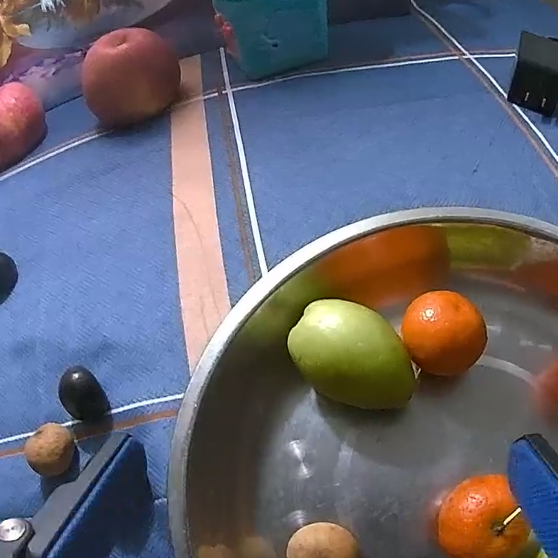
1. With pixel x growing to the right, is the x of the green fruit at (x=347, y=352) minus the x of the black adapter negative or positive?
Negative
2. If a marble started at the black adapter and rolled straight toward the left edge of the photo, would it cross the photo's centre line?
Yes
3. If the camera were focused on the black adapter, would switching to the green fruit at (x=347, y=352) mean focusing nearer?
Yes
